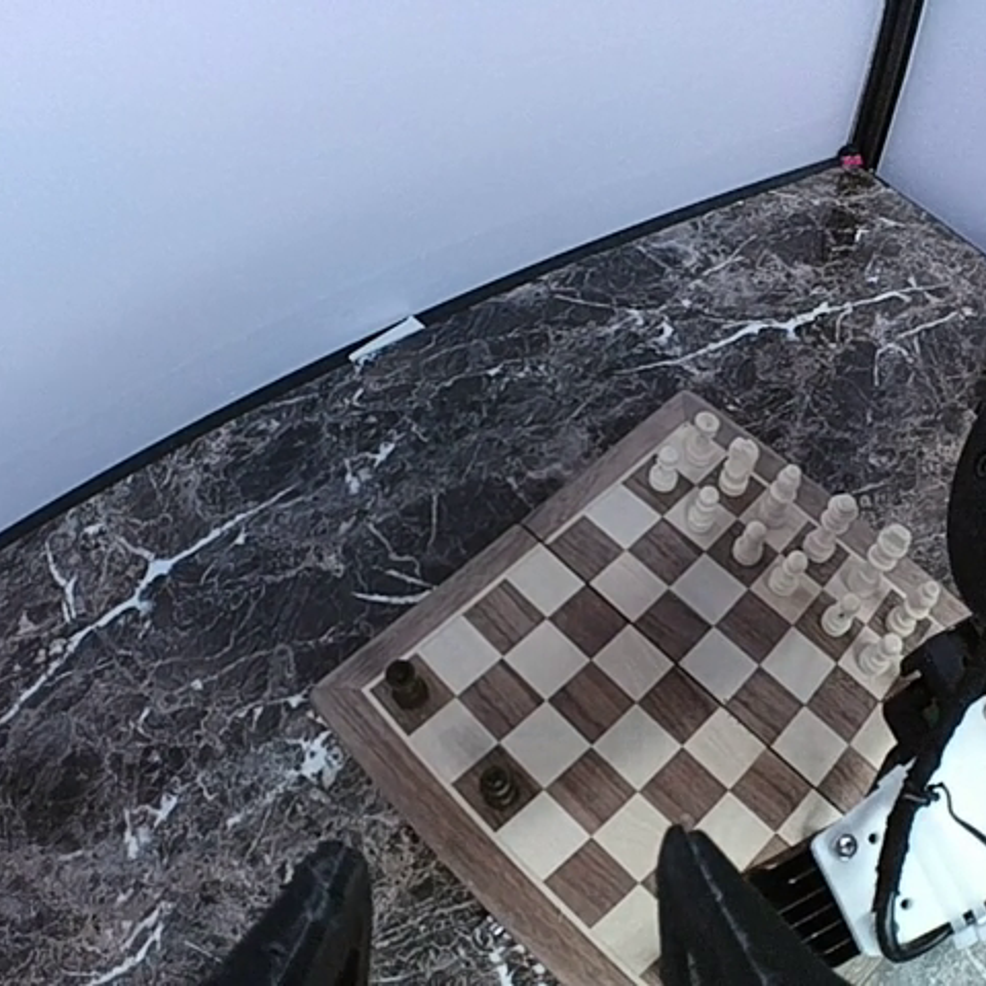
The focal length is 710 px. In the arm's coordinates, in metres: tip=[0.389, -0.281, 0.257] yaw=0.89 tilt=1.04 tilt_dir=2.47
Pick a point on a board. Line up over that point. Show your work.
Board: at (604, 658)
Where the gripper would land: (524, 913)
Gap right in the picture ≈ 0.042 m
Gap up in the picture ≈ 0.120 m
Picture right, in the arm's axes = (cos(yaw), sin(yaw)) = (cos(0.89), sin(0.89)) = (0.629, 0.777)
Picture up, in the arm's axes = (-sin(yaw), cos(yaw)) = (-0.777, 0.629)
Move = gap right × picture right + gap up × picture up = 0.042 × (0.629, 0.777) + 0.120 × (-0.777, 0.629) = (-0.067, 0.108) m
New position = tip + move = (0.389, -0.281) + (-0.067, 0.108) = (0.322, -0.173) m
Distance to move = √((-0.067)² + 0.108²) = 0.127 m
Lined up before moving (within 0.02 m)? 0.127 ≥ 0.02, so no
